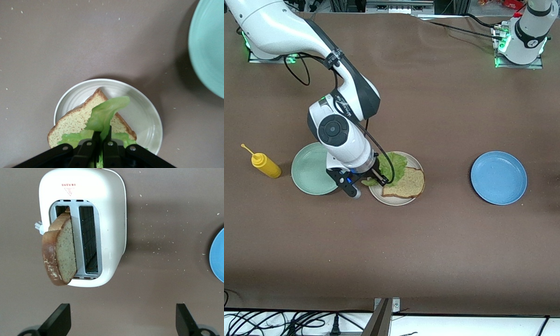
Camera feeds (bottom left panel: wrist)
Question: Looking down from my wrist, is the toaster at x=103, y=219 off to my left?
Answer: Yes.

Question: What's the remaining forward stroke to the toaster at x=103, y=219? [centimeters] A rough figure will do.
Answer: Close to 14 cm.

